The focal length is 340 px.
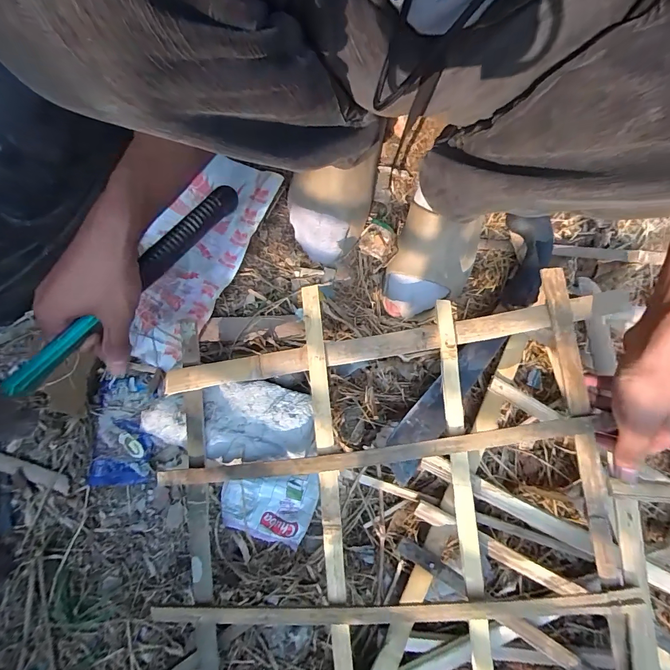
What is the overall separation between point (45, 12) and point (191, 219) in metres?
0.260

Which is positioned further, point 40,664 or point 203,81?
point 40,664

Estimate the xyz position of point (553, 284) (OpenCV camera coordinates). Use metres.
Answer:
(0.237, -0.055, 0.371)

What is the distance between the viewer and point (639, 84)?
14.7cm

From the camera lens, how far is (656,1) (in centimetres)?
15.2

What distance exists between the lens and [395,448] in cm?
36.0

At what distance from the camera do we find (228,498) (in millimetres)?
434

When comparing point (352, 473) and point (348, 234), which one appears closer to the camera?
point (352, 473)

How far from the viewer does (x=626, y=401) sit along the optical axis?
28.4cm

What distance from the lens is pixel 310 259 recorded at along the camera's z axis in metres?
0.502

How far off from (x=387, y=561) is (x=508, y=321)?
32.0 centimetres

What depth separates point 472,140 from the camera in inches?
12.77

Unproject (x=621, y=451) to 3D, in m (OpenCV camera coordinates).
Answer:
(0.252, 0.102, 0.299)

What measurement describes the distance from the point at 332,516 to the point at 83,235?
0.352m

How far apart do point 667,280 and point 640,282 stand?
245 mm

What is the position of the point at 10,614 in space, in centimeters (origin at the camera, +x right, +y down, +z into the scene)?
(-40.2, 34.7, 42.3)

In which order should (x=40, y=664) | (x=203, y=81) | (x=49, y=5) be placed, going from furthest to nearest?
1. (x=40, y=664)
2. (x=203, y=81)
3. (x=49, y=5)

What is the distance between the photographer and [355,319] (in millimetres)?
478

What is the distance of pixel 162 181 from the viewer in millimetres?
301

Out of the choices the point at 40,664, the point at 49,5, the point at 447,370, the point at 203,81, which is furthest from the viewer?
the point at 40,664

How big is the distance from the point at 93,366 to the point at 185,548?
268 millimetres

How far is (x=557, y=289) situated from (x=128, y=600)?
0.618 meters

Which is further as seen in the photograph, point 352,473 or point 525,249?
point 525,249
